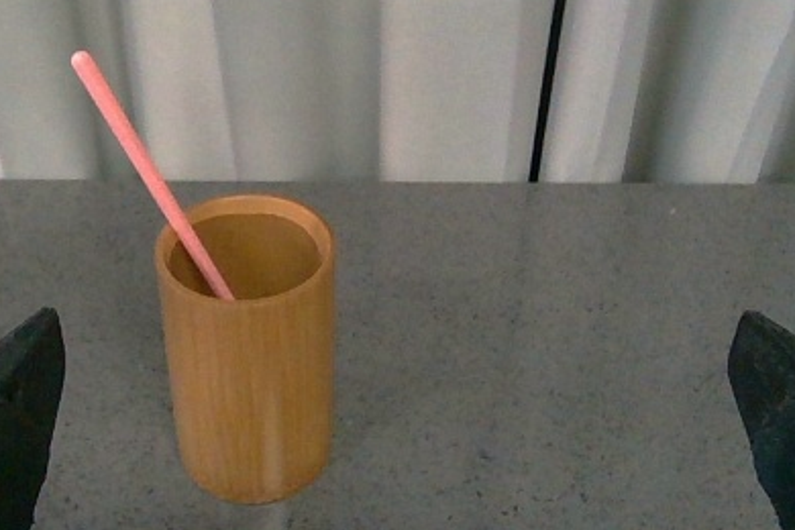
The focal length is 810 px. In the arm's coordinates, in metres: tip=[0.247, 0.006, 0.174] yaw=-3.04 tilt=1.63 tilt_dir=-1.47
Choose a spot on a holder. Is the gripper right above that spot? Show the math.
Holder: pixel (249, 365)
Where the gripper would land: below the picture
Error right in the picture: about -0.041 m
Error up in the picture: about 0.183 m
Picture right, in the arm's axes = (cos(yaw), sin(yaw)) = (cos(-3.04), sin(-3.04)) = (-0.995, -0.101)
Picture up, in the arm's axes = (-sin(yaw), cos(yaw)) = (0.101, -0.995)
Move = error right * picture right + error up * picture up = -0.041 * (-0.995, -0.101) + 0.183 * (0.101, -0.995) = (0.059, -0.178) m
Goal = tip + move = (0.247, 0.006) + (0.059, -0.178) = (0.306, -0.172) m
Length of the move = sqrt(0.059^2 + (-0.178)^2) = 0.188 m
Lined up (within 0.02 m)? 0.188 >= 0.02, so no
